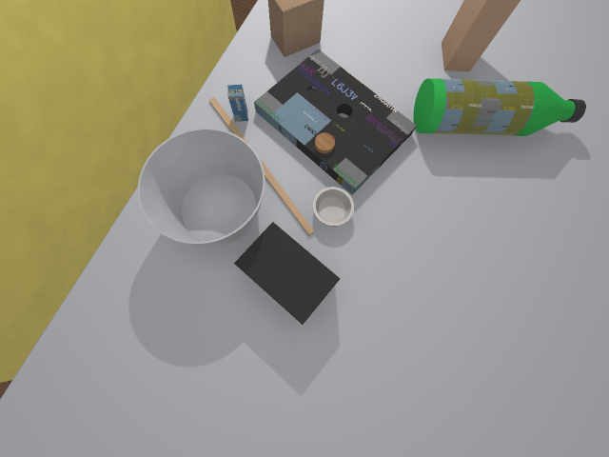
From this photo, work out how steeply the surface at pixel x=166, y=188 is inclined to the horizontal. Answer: roughly 78°
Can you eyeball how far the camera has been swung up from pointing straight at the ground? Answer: roughly 16°
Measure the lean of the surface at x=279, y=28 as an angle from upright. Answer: roughly 0°
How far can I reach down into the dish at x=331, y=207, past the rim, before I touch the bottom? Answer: roughly 1.5 cm
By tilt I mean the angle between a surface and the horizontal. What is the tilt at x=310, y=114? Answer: roughly 0°
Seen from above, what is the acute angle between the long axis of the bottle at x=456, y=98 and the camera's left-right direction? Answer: roughly 1°
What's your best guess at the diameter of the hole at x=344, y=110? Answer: roughly 2.3 cm
